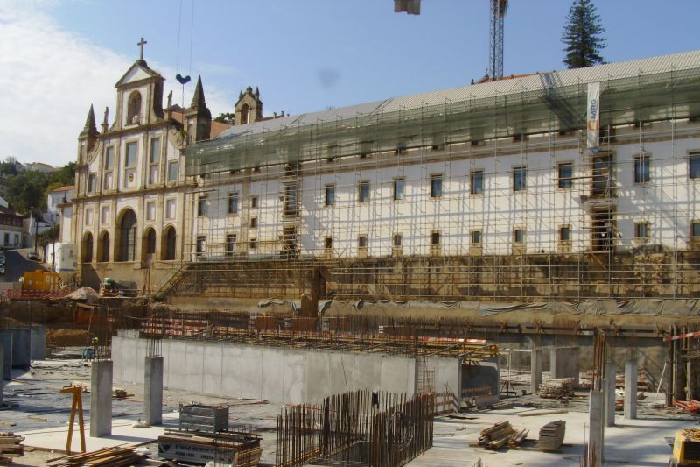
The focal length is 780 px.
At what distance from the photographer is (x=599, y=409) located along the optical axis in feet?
52.0

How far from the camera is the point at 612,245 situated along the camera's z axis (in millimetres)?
39281

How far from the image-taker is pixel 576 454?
16891 mm

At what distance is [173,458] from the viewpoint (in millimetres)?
16344

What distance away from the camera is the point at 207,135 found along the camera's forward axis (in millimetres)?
60219

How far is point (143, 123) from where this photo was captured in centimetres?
6256

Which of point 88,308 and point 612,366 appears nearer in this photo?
point 612,366

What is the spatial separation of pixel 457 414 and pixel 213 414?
27.2ft

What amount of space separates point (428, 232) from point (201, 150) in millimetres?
20918

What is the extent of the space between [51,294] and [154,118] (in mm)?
15748

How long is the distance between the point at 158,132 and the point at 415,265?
26.5 m

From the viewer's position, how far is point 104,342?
2802cm

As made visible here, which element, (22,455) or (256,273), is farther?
(256,273)

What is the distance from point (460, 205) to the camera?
45.2 m

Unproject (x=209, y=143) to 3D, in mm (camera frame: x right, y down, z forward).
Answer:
(-10502, -6739, 58156)

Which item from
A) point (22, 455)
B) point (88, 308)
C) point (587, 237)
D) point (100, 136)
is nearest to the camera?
point (22, 455)

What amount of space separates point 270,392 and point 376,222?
74.1ft

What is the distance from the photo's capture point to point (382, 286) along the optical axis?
47.2m

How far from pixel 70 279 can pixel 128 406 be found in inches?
1760

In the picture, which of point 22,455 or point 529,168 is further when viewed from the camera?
point 529,168

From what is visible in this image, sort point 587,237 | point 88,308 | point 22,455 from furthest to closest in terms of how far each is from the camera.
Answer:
1. point 88,308
2. point 587,237
3. point 22,455

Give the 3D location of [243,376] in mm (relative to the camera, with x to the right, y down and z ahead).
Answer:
(-3855, 5172, 28203)

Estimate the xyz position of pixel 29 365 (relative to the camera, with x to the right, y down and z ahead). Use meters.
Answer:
(-13.97, 5.75, 33.88)
